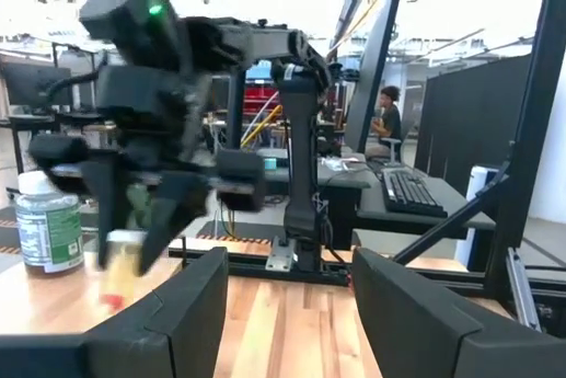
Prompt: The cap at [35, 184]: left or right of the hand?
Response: Left, I think.

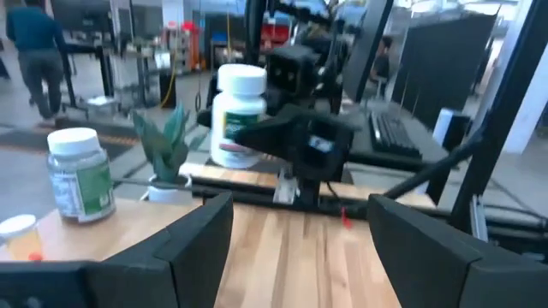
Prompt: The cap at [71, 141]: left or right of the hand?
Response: Left, I think.

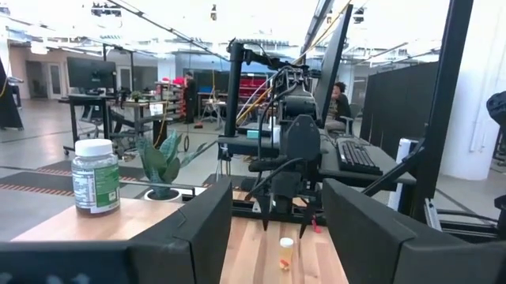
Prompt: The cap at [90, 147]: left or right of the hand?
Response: Left, I think.

